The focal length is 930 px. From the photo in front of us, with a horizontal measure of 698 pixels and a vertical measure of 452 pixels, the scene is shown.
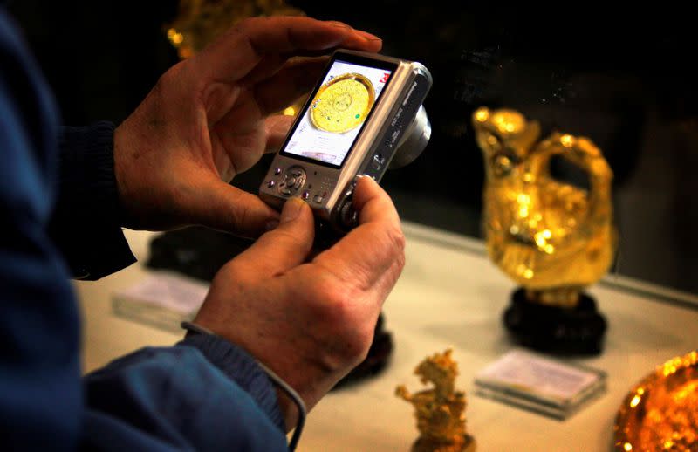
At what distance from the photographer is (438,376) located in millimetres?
723

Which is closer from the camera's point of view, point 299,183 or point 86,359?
point 299,183

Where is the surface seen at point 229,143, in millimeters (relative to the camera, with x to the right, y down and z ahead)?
(-81, -55, 628)

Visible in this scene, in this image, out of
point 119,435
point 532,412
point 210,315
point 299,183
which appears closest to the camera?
point 119,435

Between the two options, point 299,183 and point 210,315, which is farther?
point 299,183

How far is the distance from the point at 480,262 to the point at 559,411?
0.38 meters

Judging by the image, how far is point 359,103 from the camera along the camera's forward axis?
541 millimetres

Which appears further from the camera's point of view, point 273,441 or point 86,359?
point 86,359

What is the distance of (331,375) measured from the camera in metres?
0.44

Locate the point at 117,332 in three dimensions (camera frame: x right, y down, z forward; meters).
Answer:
(-0.24, 0.11, 0.97)

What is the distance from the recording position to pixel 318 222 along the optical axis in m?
0.51

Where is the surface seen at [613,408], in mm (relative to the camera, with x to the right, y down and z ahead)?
(227, 157, 801)

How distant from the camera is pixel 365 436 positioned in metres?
0.76

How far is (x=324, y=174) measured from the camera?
20.6 inches

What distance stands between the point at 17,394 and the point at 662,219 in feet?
3.34

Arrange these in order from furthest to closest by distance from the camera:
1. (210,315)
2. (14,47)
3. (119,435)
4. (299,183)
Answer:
(299,183) > (210,315) > (119,435) > (14,47)

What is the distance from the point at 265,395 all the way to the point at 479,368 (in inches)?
20.2

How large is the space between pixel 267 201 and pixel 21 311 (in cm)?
27

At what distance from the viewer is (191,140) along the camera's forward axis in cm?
57

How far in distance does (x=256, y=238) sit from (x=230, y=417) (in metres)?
0.19

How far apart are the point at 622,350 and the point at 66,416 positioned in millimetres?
730

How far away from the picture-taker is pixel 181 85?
0.58m

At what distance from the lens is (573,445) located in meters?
0.74
